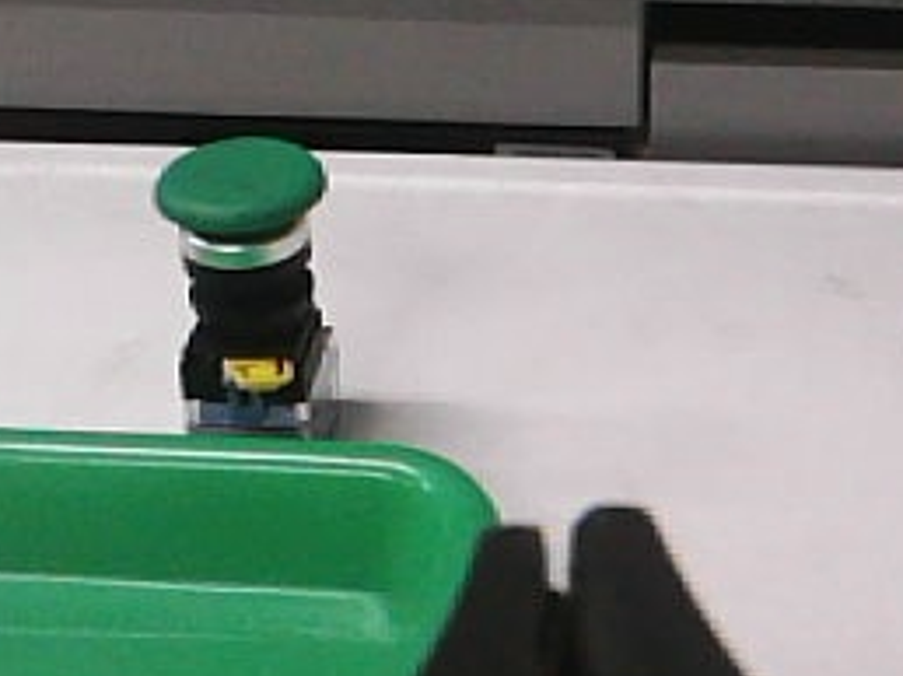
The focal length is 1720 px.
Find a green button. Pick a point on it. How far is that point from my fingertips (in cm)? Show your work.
Where the fingertips would meet: at (593, 649), depth ≈ 11.7 cm
Green button: at (253, 183), depth ≈ 38.6 cm
Ahead = object depth − fingertip depth = 38.6 − 11.7 = 26.9 cm
Right of the fingertips ≈ -6.9 cm
Down from the fingertips ≈ -3.0 cm
Total distance = √(ahead² + right² + down²) = √(26.9² + (-6.9)² + (-3.0)²) = 27.9 cm
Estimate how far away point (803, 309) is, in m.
0.475
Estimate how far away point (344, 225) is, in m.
0.521
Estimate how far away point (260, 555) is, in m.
0.376
